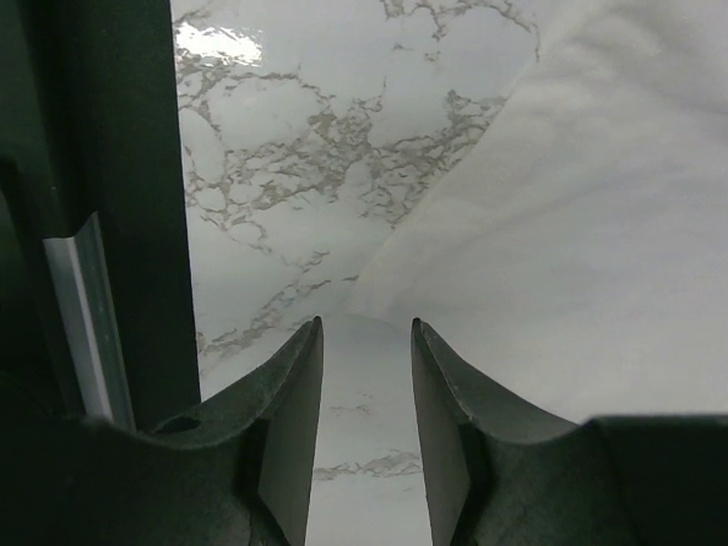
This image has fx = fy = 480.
(1) Looking from the camera, how much further away is the point at x=664, y=381 than the point at x=276, y=539? (Unit: millimeters) Leave out the unit.
Solution: 134
(2) What's the depth of the point at x=75, y=94 in this frame? (Unit: millimeters) Leave out the unit.
Solution: 144
(3) Could you estimate how far the point at x=702, y=389 is from the camera? (Unit: millimeters) Leave out the unit.
Solution: 220
(4) Depth to the point at x=645, y=43, please. (Unit: millimeters) Leave out the unit.
Solution: 140
(5) Quick one: depth of the point at x=400, y=233? (Unit: millimeters) Leave out the unit.
Solution: 170
